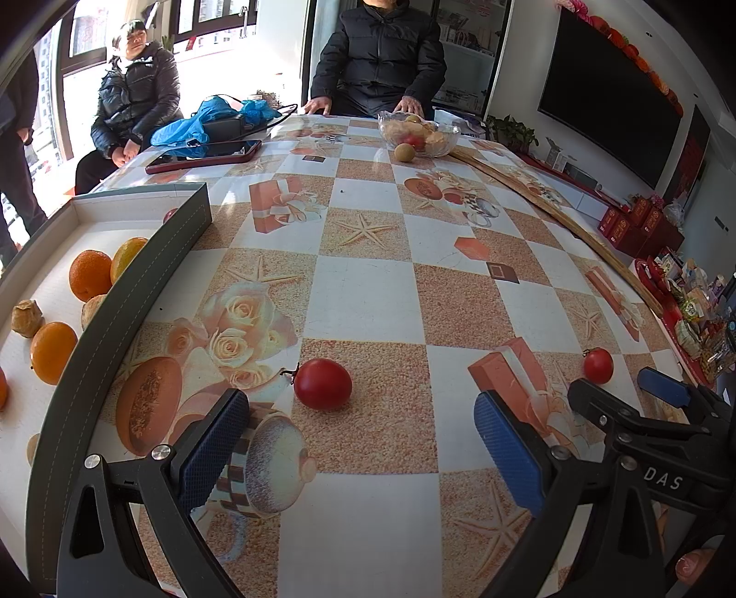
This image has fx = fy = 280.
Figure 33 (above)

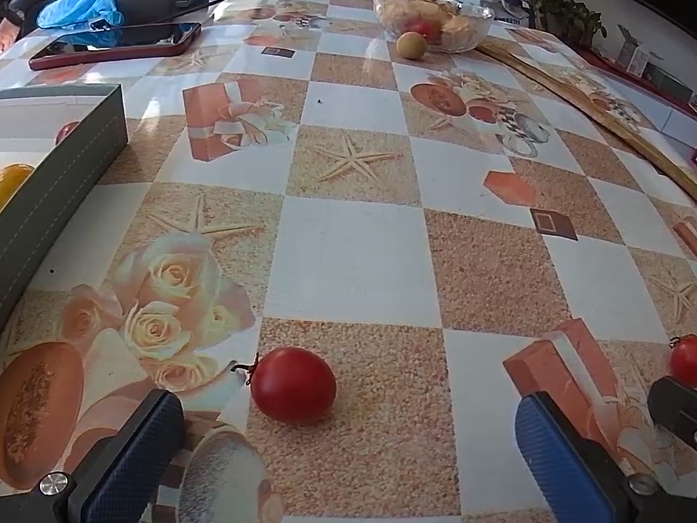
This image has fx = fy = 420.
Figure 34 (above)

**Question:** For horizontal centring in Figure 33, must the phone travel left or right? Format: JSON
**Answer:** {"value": "right"}

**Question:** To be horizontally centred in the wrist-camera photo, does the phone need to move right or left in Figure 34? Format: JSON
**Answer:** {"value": "right"}

